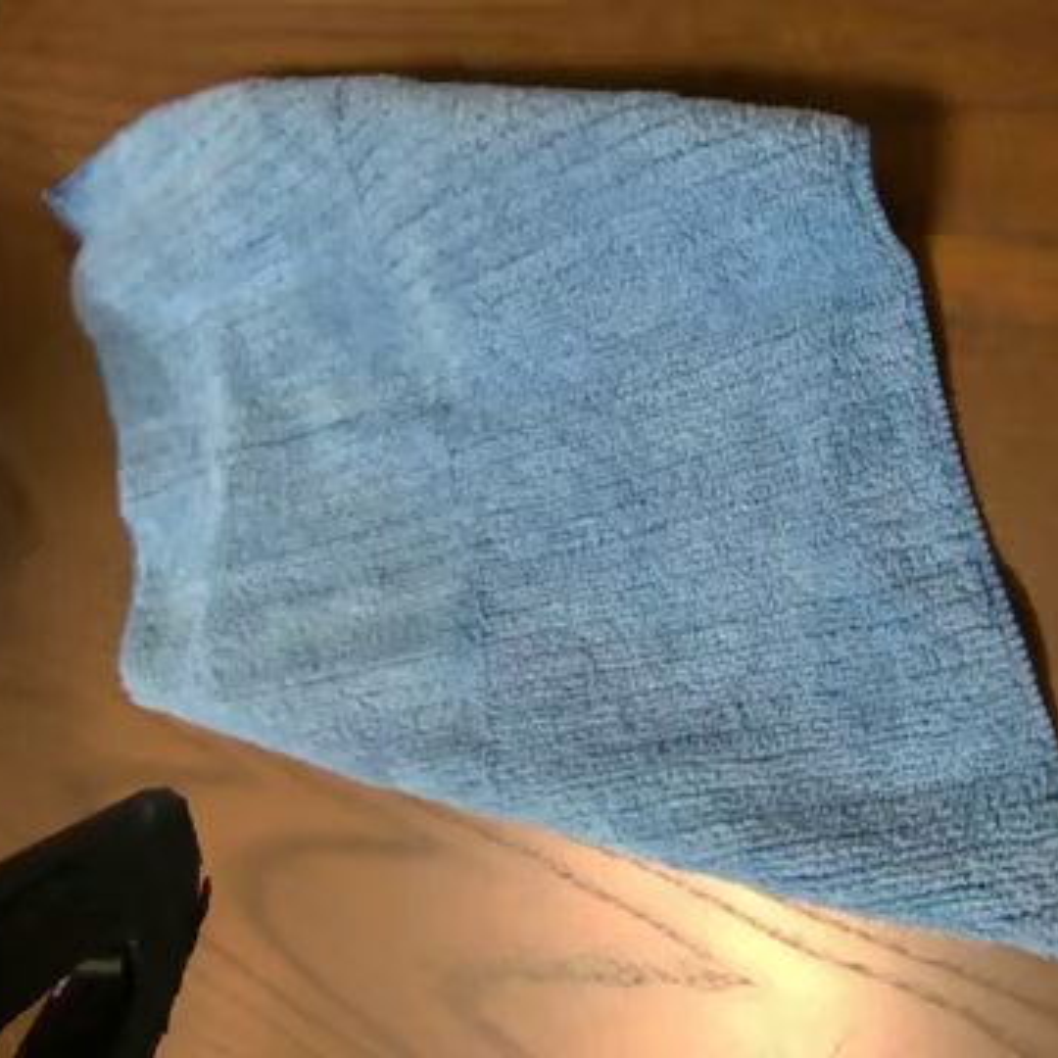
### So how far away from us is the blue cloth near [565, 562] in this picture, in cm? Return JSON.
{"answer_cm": 27}

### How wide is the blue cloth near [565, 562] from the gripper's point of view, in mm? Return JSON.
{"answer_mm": 199}

